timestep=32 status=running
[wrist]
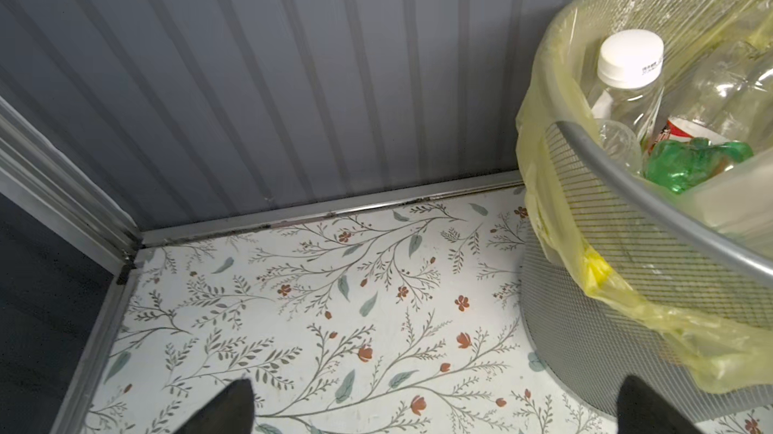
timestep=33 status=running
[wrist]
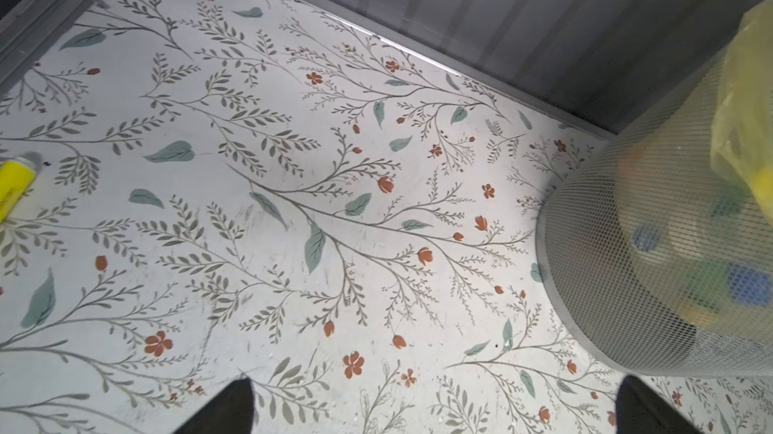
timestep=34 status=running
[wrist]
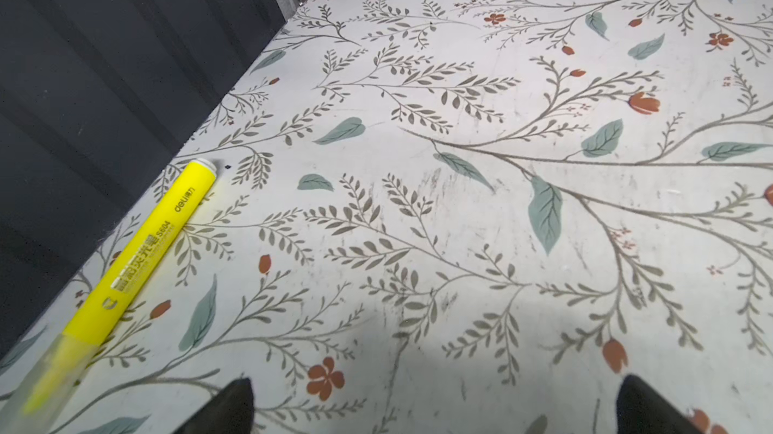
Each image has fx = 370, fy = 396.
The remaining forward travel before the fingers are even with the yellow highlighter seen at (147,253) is 9cm.
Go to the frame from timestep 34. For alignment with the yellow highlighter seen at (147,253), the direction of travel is left.
